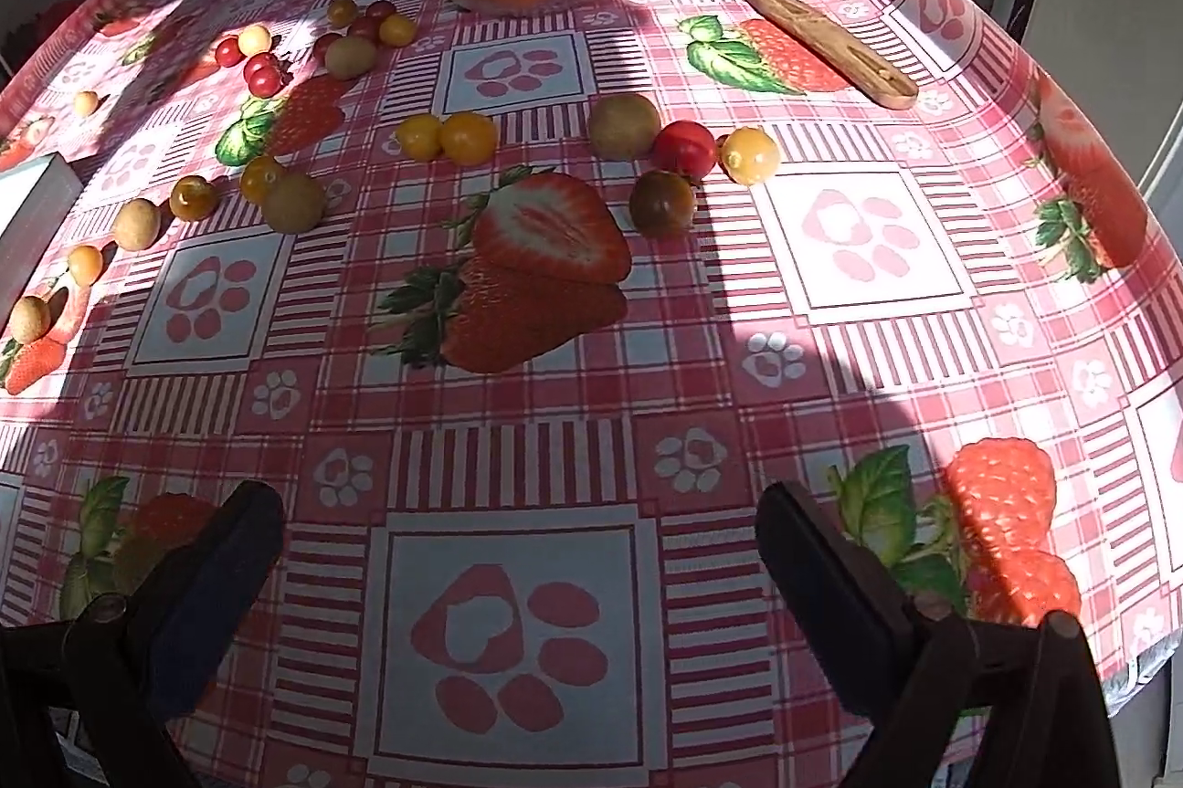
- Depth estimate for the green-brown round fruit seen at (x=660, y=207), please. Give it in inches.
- Roughly 6.7 in
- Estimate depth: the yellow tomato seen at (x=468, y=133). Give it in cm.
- Roughly 20.4 cm
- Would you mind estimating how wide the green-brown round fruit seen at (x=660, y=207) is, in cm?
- Roughly 2.1 cm
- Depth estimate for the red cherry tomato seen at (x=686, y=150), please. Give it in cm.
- Roughly 18.1 cm
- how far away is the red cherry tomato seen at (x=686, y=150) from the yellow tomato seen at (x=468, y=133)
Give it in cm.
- Roughly 8.1 cm
